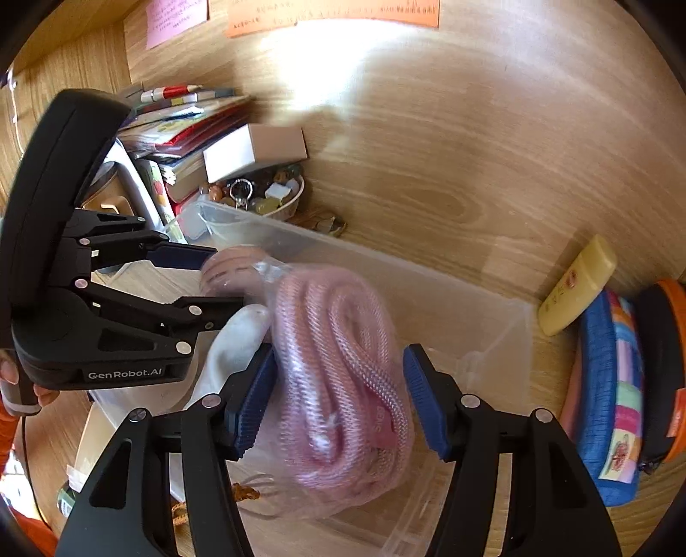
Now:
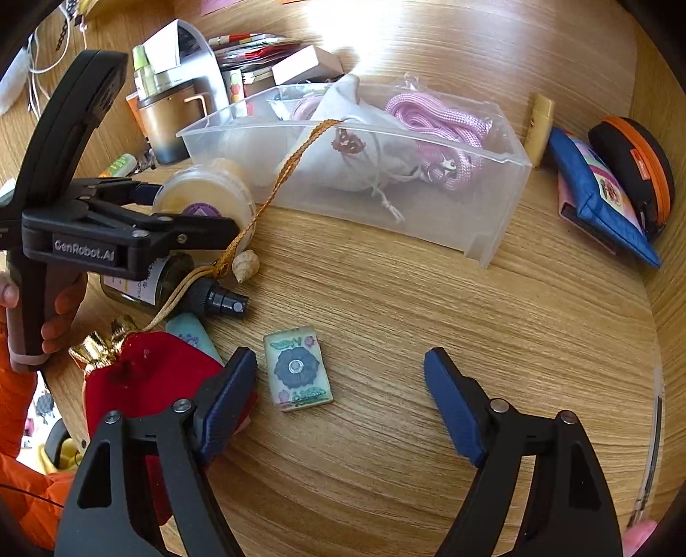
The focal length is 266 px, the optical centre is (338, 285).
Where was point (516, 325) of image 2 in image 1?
out of view
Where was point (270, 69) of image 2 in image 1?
[201, 154]
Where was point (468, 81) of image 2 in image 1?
[493, 193]
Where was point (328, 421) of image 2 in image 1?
out of view
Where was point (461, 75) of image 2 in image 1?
[484, 182]
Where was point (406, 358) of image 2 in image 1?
out of view
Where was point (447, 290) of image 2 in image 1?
out of view
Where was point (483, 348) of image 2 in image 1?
out of view
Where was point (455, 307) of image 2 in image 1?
out of view
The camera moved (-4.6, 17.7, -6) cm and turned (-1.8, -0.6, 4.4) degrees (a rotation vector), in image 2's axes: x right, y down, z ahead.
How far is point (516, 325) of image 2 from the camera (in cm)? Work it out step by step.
Match in image 1: out of view, so can't triangulate
Depth ≈ 12.8 cm
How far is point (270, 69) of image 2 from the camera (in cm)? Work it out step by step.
Match in image 1: (201, 154)
Lens distortion: too large to triangulate
Depth ≈ 26.7 cm
